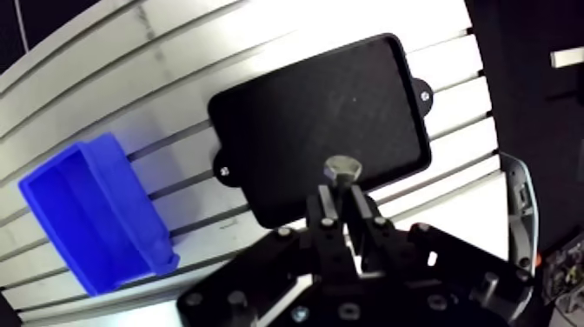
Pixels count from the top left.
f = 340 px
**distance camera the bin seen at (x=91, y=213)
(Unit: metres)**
0.358

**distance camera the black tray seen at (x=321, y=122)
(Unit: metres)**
0.330

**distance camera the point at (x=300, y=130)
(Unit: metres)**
0.331

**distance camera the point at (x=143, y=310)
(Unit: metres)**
0.391

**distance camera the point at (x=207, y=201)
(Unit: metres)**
0.358

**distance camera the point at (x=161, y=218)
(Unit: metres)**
0.363

